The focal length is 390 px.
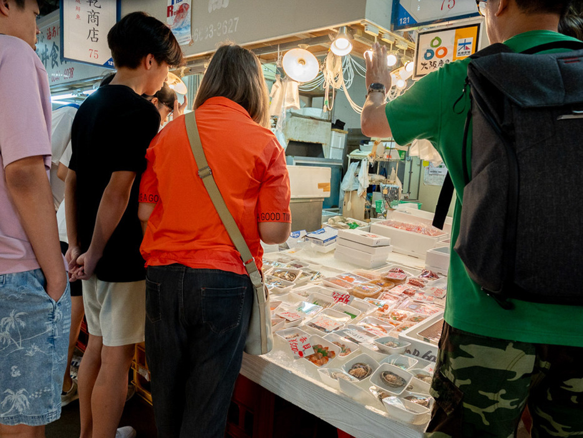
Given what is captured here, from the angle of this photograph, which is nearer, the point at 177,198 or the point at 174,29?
the point at 177,198

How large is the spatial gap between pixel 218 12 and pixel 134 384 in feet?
11.8

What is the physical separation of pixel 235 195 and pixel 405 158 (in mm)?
6468

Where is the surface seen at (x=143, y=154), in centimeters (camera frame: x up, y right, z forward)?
(28, -64, 170)

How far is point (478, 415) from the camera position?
1004mm

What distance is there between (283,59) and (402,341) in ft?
8.13

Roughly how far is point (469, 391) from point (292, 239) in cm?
274

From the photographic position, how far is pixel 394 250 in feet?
12.1

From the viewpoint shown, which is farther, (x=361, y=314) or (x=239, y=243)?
(x=361, y=314)

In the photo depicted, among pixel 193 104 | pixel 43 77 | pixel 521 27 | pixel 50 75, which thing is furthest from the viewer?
pixel 50 75

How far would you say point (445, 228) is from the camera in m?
3.90

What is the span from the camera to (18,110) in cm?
116

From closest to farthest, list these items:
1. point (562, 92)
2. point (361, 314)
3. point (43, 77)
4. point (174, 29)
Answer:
point (562, 92)
point (43, 77)
point (361, 314)
point (174, 29)

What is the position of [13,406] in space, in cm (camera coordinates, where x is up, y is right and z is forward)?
(-58, -87, 122)

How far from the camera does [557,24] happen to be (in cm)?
105

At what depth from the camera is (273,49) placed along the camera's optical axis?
3.80 meters

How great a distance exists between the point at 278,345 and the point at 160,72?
143 cm

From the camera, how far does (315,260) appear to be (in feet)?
10.7

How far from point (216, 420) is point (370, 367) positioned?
2.15ft

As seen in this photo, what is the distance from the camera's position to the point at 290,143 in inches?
274

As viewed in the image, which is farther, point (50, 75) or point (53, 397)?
point (50, 75)

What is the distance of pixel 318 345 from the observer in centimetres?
183

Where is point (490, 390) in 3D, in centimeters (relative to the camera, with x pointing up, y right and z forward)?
(-43, 50, 98)
